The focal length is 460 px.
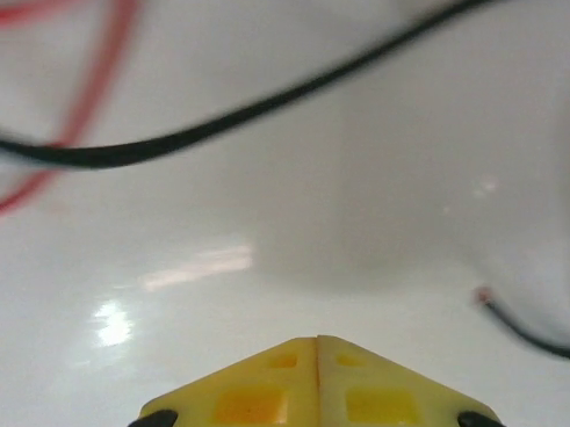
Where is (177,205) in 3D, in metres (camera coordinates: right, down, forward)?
(-0.024, -0.002, 0.102)

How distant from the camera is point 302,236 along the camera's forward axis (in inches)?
4.01

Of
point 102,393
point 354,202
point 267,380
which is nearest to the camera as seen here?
point 267,380

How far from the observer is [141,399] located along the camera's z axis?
12.9 cm

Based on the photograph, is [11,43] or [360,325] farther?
[360,325]

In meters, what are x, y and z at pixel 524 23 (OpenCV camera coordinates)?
(0.043, -0.034, 0.078)

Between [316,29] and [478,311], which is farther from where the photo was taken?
[478,311]

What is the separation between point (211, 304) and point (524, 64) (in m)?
0.086

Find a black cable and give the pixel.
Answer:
(287, 98)

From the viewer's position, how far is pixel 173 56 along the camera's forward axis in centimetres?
8.8

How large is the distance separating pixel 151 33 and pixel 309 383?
0.069m

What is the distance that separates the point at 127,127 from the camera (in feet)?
0.311

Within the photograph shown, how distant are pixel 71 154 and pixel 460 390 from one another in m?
0.110

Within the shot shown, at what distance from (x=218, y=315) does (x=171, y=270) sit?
0.053ft

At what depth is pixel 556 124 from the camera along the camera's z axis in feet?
0.280

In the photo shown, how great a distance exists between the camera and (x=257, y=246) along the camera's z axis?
0.104 metres

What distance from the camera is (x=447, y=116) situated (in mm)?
87

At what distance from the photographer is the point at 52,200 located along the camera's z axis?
104 mm
